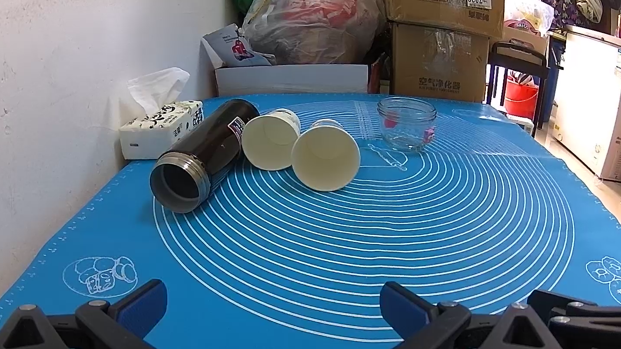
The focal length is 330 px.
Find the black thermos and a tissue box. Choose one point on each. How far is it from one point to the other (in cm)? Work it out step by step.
Black thermos: pixel (205, 157), depth ≈ 30.8 cm
Tissue box: pixel (161, 125), depth ≈ 41.8 cm
Difference in the image plane ≈ 10.9 cm
Depth difference = 41.8 - 30.8 = 11.0 cm
Straight-line distance = sqrt(difference in the image plane^2 + depth difference^2) = sqrt(10.9^2 + 11.0^2) = 15.5 cm
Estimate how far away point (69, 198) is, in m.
0.352
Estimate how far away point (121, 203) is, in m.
0.350
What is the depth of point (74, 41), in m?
0.320
